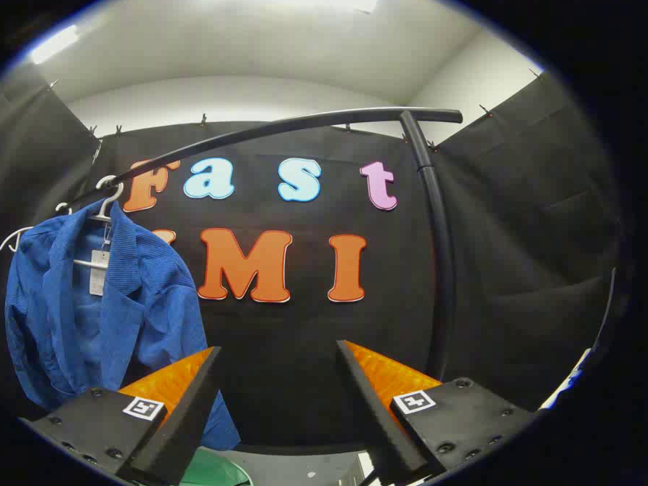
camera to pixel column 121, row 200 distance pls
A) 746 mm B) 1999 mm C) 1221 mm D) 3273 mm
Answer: A) 746 mm
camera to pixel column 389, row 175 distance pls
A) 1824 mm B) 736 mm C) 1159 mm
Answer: C) 1159 mm
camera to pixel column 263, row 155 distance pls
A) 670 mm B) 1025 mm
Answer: B) 1025 mm
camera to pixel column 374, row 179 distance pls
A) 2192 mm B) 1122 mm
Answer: B) 1122 mm
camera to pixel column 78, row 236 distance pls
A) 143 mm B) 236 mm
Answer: B) 236 mm
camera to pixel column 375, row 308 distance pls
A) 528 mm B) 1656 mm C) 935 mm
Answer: C) 935 mm
